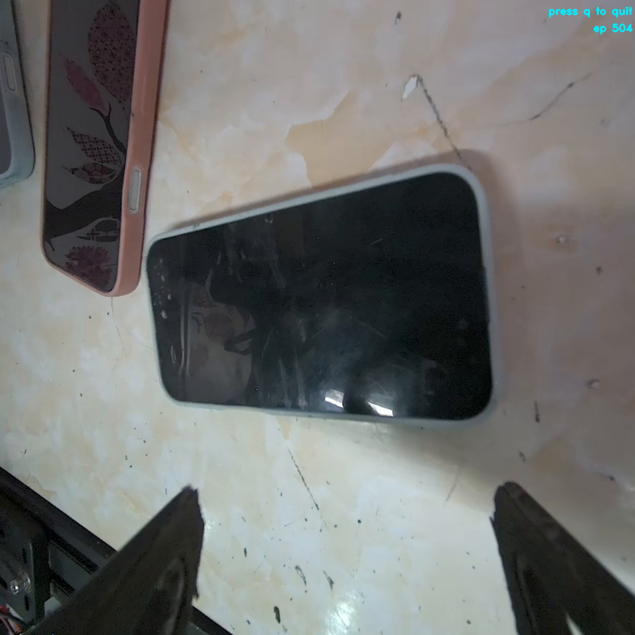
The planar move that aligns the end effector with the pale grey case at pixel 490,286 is 1.7 in to the right and 1.8 in up.
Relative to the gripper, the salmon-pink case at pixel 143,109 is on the left.
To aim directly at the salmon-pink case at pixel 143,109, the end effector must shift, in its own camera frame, up.
